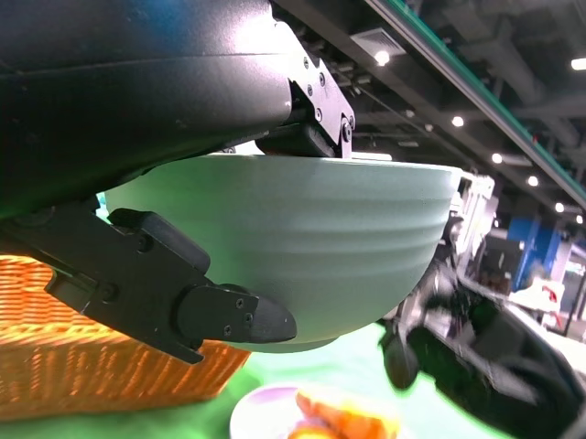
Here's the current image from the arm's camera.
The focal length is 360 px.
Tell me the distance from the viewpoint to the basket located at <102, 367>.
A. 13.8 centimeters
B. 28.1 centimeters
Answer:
B
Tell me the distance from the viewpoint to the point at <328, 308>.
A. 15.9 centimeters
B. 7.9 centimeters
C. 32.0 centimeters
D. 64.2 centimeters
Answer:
A
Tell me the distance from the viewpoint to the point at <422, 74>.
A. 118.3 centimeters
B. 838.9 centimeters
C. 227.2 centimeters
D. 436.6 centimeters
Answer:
D
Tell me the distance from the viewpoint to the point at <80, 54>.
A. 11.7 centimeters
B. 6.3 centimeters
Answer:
B
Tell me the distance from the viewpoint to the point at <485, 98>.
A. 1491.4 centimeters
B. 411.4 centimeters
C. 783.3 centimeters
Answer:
B
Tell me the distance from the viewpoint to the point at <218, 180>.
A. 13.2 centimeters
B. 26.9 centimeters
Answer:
A
